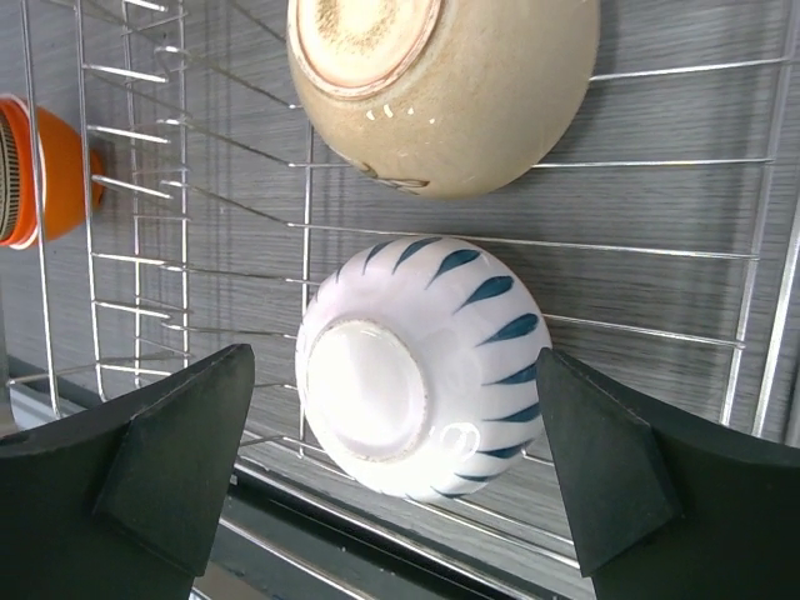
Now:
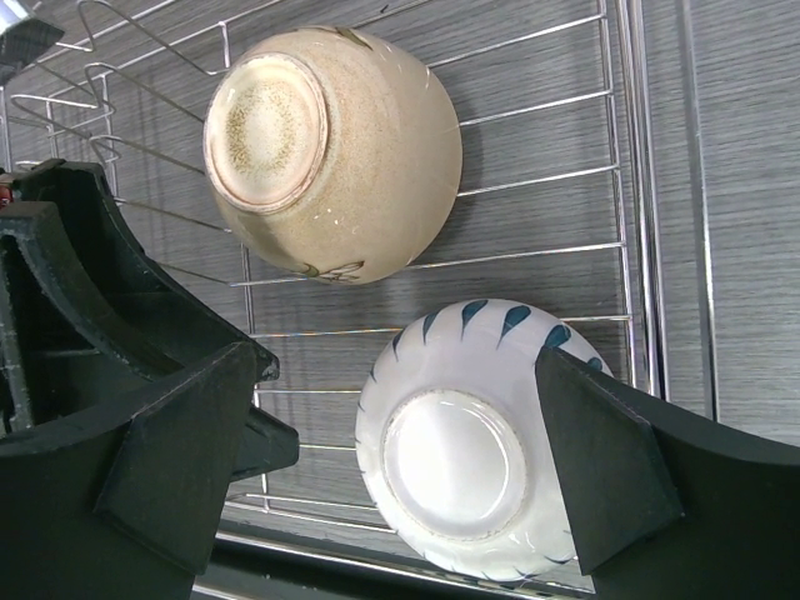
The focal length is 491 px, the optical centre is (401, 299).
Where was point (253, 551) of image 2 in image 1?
[325, 516]
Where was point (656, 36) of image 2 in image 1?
out of view
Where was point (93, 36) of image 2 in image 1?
out of view
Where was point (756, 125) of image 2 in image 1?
out of view
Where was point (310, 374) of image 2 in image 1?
hidden
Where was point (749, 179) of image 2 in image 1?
out of view
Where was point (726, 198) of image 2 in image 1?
out of view
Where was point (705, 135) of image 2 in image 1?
out of view
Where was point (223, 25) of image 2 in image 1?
out of view
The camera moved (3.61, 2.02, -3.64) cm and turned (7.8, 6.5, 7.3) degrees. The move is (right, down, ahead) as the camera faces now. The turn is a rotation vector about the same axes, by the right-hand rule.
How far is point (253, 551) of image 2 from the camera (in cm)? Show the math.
Match in image 1: (325, 516)
Lens distortion: small
With the camera's turn undone = (325, 516) rotated by (-7.8, -6.5, -7.3) degrees = (294, 620)
Parallax in y = 620 - 551 = 69 px
Pixels from centre = 620 - 299 = 321 px
Depth = (focal length * move down - pixels from centre * move ahead) / parallax = (491 * 2.02 - 321 * (-3.64)) / 69 = (991.82 - (-1168.44)) / 69 = 2160.26 / 69 = 31.3 cm
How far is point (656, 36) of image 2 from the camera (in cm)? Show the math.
Match in image 1: out of view, so can't triangulate
Depth: about 20.2 cm
